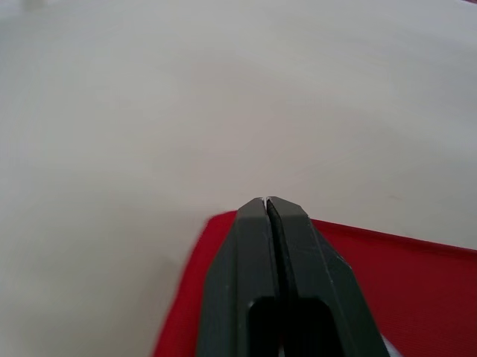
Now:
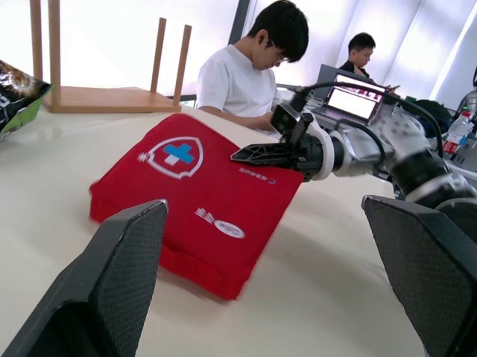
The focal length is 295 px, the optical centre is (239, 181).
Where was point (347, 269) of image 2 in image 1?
out of view
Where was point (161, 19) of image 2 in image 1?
out of view
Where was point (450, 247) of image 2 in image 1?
on the gripper
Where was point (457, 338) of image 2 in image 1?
on the gripper
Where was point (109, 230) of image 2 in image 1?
on the gripper
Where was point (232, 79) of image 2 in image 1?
out of view
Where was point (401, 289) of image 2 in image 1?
on the gripper
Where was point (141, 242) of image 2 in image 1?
on the gripper
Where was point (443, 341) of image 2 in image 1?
on the gripper
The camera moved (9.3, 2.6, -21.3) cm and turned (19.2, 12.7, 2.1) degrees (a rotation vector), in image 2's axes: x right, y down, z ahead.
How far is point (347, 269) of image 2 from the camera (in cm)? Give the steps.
Match in image 1: out of view, so can't triangulate
Depth ≈ 34.5 cm
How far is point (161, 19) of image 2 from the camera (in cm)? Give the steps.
Match in image 1: out of view, so can't triangulate
Depth ≈ 73.9 cm
